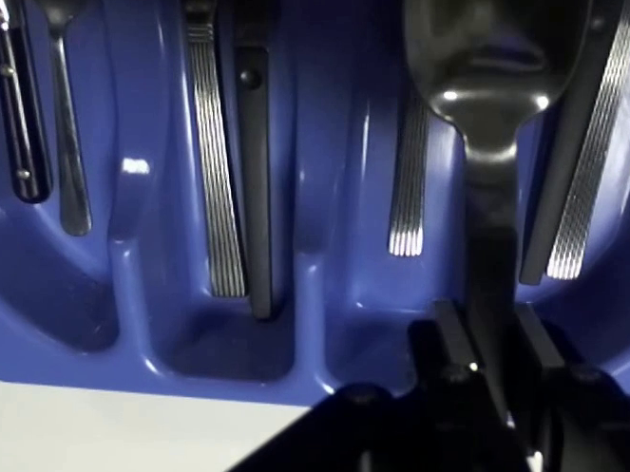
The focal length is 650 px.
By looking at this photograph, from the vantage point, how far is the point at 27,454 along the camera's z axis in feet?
1.180

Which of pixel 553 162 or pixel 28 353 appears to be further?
pixel 28 353

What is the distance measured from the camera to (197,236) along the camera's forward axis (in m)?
0.280

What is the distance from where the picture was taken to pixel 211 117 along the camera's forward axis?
252mm

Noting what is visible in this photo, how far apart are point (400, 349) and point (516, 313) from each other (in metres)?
0.127

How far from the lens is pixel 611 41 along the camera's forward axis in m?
0.220

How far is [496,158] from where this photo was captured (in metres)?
0.156

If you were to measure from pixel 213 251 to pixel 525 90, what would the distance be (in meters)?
0.160

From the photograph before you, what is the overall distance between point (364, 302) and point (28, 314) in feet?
0.447

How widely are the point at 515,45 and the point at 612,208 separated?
0.125 metres

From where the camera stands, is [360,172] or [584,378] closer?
[584,378]

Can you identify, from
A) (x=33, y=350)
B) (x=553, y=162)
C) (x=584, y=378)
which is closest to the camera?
(x=584, y=378)

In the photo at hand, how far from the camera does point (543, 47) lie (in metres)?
0.152

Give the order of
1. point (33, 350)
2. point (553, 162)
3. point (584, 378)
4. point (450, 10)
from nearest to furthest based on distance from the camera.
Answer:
point (584, 378)
point (450, 10)
point (553, 162)
point (33, 350)

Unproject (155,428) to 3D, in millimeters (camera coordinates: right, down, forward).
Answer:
(-83, 101, 339)

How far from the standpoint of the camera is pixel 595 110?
0.760 feet

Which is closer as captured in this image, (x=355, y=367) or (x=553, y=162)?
(x=553, y=162)

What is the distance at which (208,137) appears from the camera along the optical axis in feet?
0.838

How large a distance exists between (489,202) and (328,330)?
11.3 centimetres

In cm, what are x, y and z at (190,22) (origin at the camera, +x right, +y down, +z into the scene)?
(-4.4, -7.6, 24.0)

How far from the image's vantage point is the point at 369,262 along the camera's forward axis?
27.5cm

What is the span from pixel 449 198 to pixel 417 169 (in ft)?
0.062

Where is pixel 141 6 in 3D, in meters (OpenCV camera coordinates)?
(-0.061, -0.082, 0.241)
